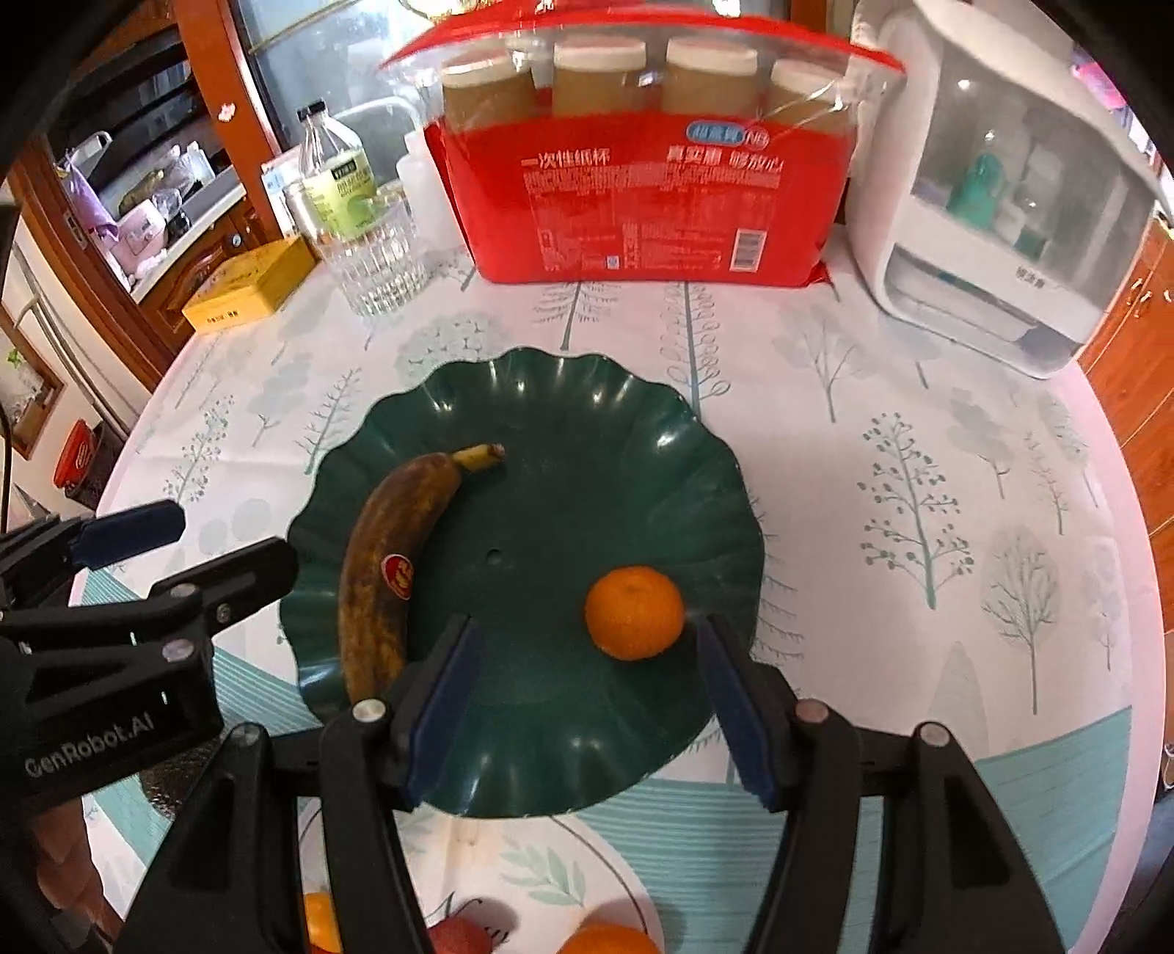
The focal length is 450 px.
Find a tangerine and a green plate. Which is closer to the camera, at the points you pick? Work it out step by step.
Tangerine: at (635, 613), depth ~ 17.0 cm
Green plate: at (558, 412), depth ~ 24.9 cm
Depths: 17.0 < 24.9
Closer: tangerine
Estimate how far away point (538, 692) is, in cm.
18.7
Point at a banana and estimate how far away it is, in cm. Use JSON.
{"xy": [382, 573], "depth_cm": 18.7}
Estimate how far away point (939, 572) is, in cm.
19.5
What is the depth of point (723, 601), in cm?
18.4
